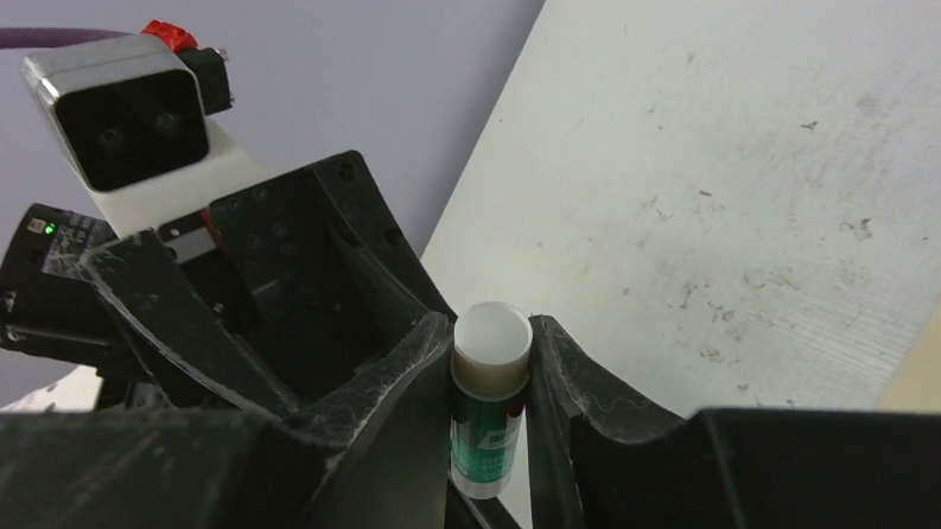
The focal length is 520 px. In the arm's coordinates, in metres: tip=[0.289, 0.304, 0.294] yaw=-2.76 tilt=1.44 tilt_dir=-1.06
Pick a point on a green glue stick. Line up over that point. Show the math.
Green glue stick: at (494, 336)
Going straight down, the gripper lands at: (827, 445)
Offset right in the picture ≈ 0.023 m (as if seen from straight overhead; perspective puts the point's pixel left of the landing spot)
Offset up in the picture ≈ -0.015 m (as if seen from straight overhead; perspective puts the point's pixel above the landing spot)
Picture right, in the arm's axes = (cos(yaw), sin(yaw)) = (cos(-2.76), sin(-2.76)) = (-0.928, -0.372)
Picture up, in the arm's axes = (-sin(yaw), cos(yaw)) = (0.372, -0.928)
Move = offset right · picture right + offset up · picture up = 0.023 · (-0.928, -0.372) + (-0.015) · (0.372, -0.928) = (-0.027, 0.005) m
Target = tip + move = (0.289, 0.304) + (-0.027, 0.005) = (0.262, 0.309) m
Length of the move = √((-0.027)² + 0.005²) = 0.027 m
Lined up to begin with (within 0.02 m)? 0.027 ≥ 0.02, so no
